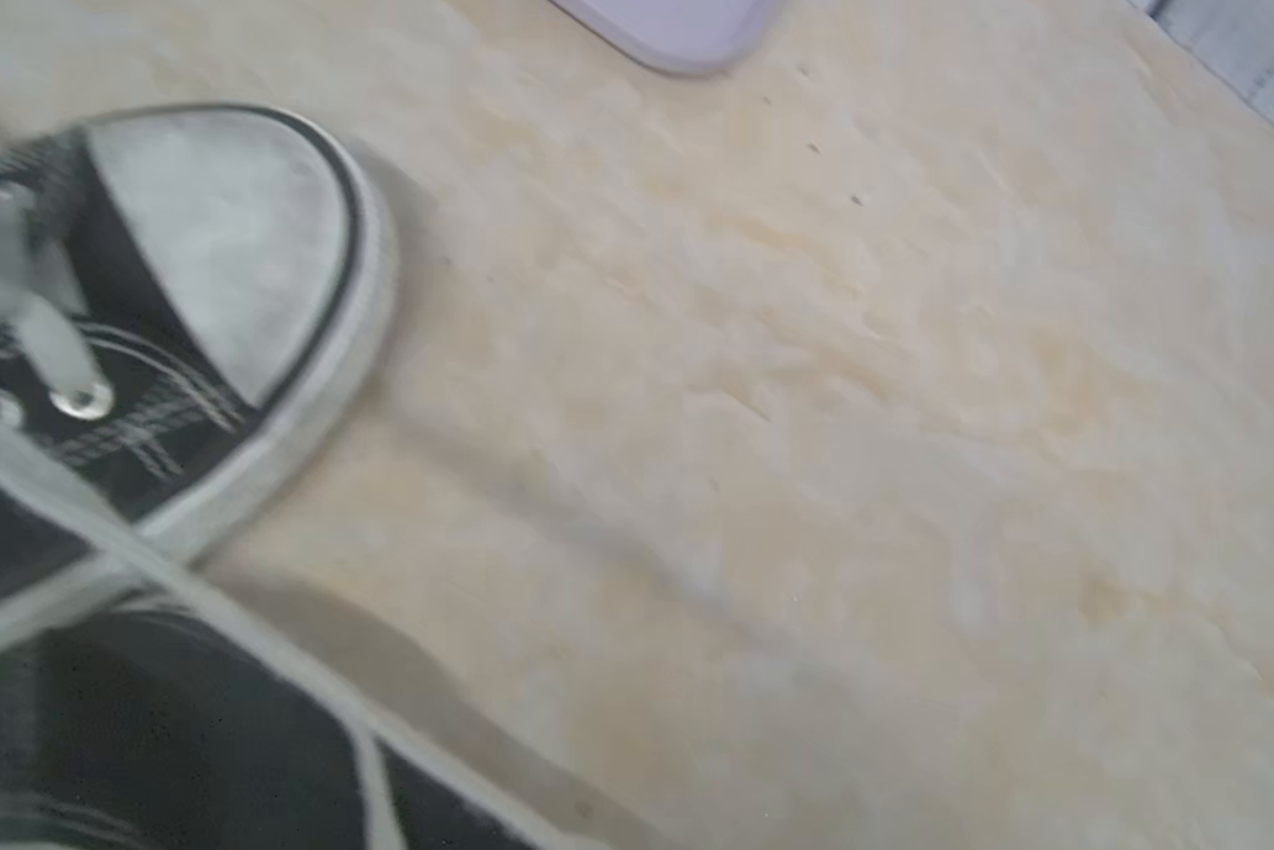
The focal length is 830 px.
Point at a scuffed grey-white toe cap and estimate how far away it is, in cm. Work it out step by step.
Position in the image: (237, 191)
Opposite edges: (178, 108), (326, 330)
Size in the image = √((326 - 178)² + (330 - 108)²) = 267 px
Real size ≈ 5.6 cm
Depth = focal length · real size / size in the image = 830 · 5.6 / 267 = 17.4 cm
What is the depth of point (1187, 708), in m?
0.260
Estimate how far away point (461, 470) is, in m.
0.211
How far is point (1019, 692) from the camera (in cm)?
24.3
